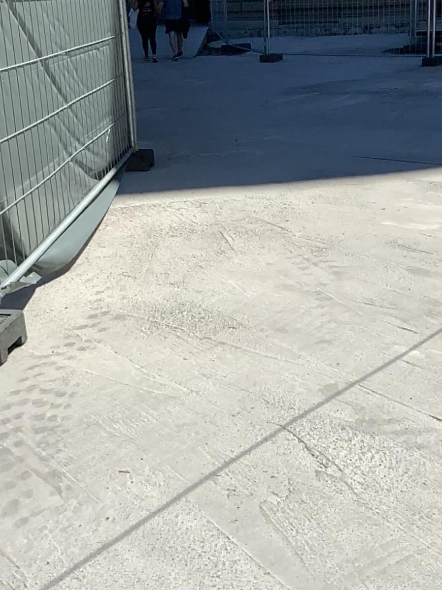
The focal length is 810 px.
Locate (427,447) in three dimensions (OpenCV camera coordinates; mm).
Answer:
(636, 470, 2497)

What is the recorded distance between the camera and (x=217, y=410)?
2.80 metres

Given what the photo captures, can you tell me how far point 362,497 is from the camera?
2.29 m

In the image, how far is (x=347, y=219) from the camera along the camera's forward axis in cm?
483

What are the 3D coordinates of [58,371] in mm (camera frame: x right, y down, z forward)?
(-615, 290, 3123)

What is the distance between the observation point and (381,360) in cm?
309

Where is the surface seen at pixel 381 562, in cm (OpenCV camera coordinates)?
(40, 67, 204)

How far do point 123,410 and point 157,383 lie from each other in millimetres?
213

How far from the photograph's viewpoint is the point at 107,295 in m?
3.83

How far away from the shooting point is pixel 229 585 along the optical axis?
201 centimetres

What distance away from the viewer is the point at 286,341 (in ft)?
10.8

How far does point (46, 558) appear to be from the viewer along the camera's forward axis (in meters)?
2.15

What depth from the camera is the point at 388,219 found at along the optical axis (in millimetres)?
4801
